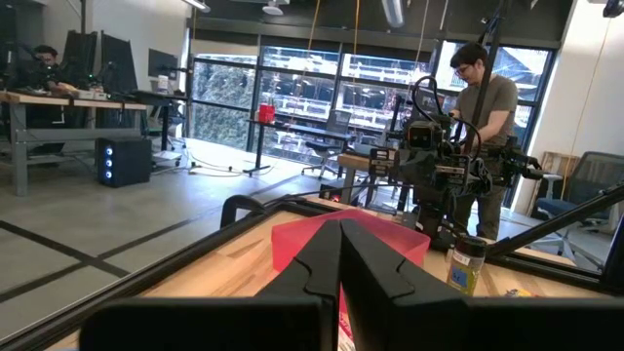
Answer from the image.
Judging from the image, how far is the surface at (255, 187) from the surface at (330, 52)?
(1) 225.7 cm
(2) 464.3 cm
(1) 225.7 cm
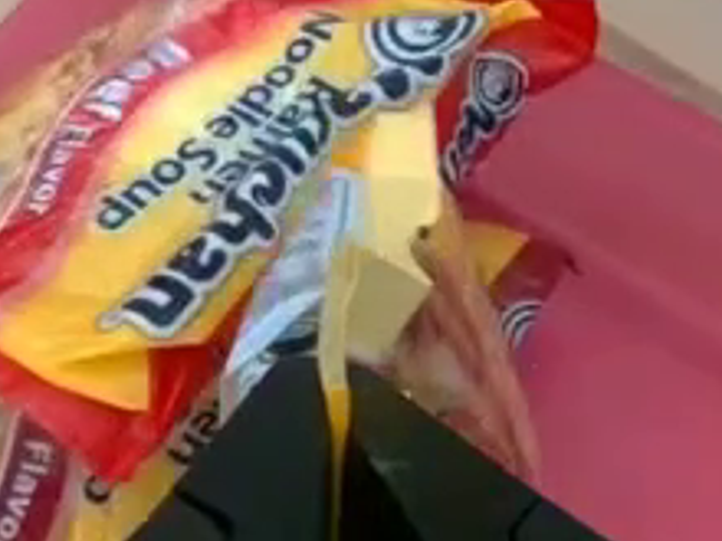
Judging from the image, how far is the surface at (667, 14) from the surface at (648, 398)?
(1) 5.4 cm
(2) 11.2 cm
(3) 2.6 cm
(2) 11.2 cm
